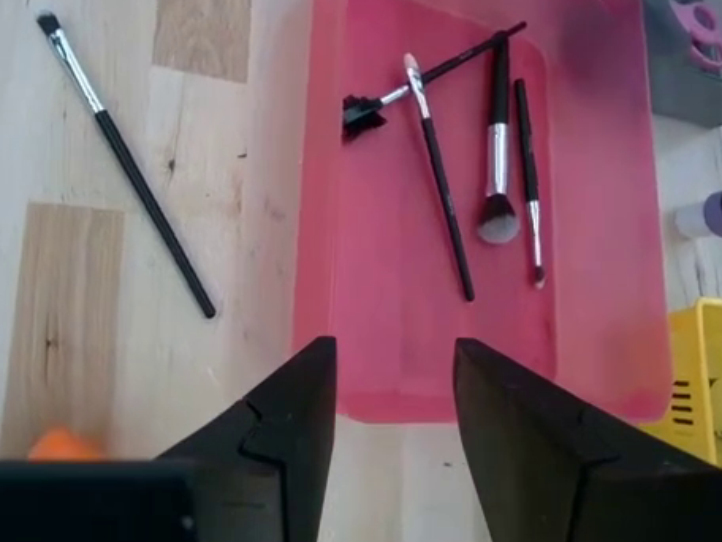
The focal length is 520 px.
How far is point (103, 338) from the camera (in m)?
0.218
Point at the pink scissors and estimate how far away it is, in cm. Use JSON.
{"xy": [699, 16], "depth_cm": 43.2}
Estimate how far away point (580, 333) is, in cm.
30.5
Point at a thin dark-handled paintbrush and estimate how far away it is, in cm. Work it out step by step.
Position in the image: (48, 21)
Endpoints: (43, 13), (212, 318)
Size in the image = √((212 - 43)² + (318 - 13)²) = 349 px
Real size ≈ 15.4 cm
Depth = focal length × real size / size in the image = 520 × 15.4 / 349 = 22.9 cm
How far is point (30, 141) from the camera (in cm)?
21.9
